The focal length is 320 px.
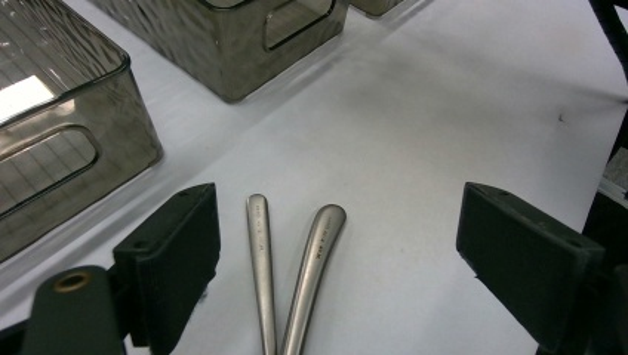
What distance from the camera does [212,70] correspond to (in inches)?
8.94

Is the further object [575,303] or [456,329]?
[456,329]

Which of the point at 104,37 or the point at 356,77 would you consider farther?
the point at 356,77

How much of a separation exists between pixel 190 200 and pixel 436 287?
16.0cm

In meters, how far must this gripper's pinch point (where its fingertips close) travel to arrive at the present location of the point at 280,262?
0.09

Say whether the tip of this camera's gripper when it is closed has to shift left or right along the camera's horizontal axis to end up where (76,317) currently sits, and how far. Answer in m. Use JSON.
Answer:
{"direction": "left", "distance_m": 0.049}

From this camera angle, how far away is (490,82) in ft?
0.99

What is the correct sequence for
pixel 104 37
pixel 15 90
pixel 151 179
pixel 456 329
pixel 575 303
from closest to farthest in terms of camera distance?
pixel 575 303
pixel 104 37
pixel 456 329
pixel 151 179
pixel 15 90

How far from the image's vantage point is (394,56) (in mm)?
302

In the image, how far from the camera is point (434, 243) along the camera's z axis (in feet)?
0.67

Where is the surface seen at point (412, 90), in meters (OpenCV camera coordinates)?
(0.086, -0.076, 0.280)

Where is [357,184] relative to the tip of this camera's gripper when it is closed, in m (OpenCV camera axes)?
(0.020, -0.003, 0.109)

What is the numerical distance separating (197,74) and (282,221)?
13.4 centimetres

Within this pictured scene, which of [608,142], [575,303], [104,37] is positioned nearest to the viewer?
[575,303]

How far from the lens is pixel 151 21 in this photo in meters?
0.24

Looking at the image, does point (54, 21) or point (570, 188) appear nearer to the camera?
point (54, 21)

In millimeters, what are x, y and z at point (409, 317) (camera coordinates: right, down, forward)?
(53, 78, 179)

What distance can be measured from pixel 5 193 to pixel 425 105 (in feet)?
0.97

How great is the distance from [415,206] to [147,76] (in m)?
0.23

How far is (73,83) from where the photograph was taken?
23.5cm

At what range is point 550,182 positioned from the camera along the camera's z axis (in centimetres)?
24.4

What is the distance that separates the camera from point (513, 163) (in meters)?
0.25

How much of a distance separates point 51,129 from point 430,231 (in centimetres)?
21.1

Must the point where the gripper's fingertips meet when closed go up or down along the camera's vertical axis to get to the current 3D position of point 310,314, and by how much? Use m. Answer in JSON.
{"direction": "down", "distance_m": 0.065}

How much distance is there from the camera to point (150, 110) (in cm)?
23.4

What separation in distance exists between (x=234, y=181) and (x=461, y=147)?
0.17m

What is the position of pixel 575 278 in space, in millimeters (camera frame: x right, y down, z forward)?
(51, 20, 63)
